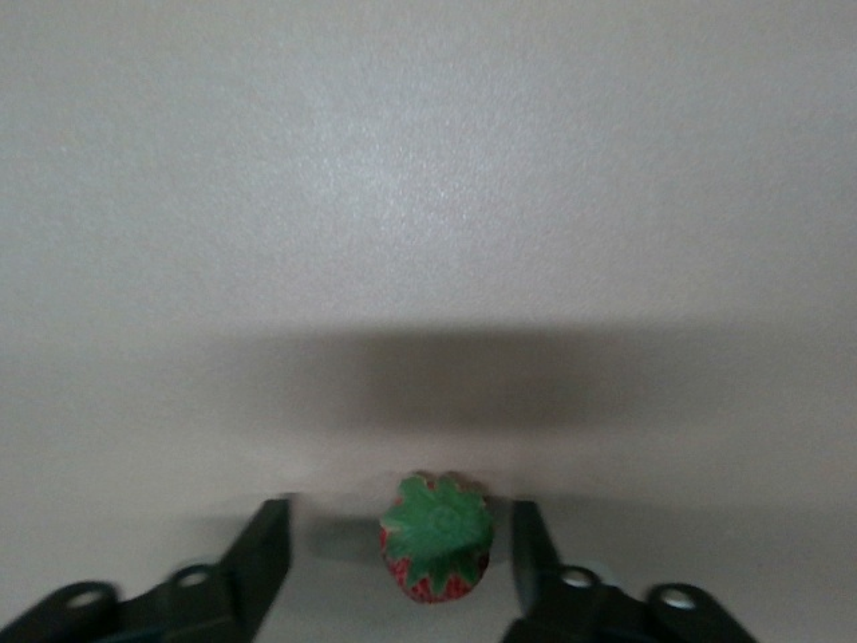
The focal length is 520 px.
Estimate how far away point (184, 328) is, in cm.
14.9
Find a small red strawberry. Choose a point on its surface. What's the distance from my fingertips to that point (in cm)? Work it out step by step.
Where the fingertips would meet: at (400, 523), depth ≈ 16.4 cm
Small red strawberry: at (435, 529), depth ≈ 14.0 cm
Ahead = object depth - fingertip depth = 14.0 - 16.4 = -2.4 cm
Right of the fingertips ≈ 1.1 cm
Down from the fingertips ≈ -0.7 cm
Total distance = √(ahead² + right² + down²) = √((-2.4)² + 1.1² + (-0.7)²) = 2.7 cm
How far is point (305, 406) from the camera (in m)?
0.15
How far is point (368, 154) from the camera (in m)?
0.14
